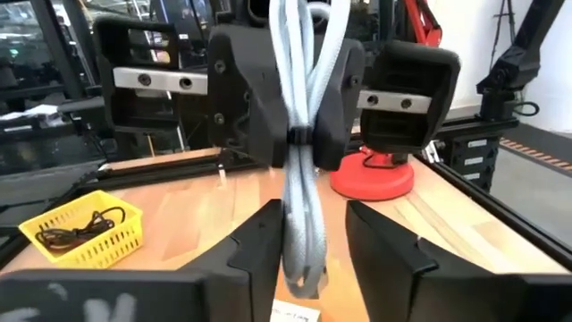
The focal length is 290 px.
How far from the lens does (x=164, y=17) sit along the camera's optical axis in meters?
0.811

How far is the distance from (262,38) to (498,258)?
14.56 inches

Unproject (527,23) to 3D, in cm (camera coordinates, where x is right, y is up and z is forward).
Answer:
(48.3, 28.3, 57.8)

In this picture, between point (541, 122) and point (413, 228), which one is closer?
point (413, 228)

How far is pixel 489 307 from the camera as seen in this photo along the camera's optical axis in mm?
41

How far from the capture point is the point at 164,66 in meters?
0.162

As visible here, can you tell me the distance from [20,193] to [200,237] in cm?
323.8

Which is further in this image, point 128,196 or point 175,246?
point 128,196

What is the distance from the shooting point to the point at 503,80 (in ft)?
2.128

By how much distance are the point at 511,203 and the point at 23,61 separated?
4.209m

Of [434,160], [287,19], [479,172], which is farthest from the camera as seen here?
[479,172]

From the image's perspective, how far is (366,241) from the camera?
0.288 feet

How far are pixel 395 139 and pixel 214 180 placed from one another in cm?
48.8

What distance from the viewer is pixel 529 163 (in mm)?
2230

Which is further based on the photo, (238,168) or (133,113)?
(238,168)

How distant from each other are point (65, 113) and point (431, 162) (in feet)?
3.487

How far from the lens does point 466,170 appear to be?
708 mm

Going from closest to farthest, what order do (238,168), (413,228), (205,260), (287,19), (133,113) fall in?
(205,260), (287,19), (133,113), (413,228), (238,168)

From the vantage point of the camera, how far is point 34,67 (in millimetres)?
2748

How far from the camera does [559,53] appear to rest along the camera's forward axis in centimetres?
232.4

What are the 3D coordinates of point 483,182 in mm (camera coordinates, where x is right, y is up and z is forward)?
(492, -48, 726)

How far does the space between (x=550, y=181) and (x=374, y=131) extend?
250.0 cm

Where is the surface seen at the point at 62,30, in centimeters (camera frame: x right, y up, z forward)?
(-68.2, 40.1, 86.2)
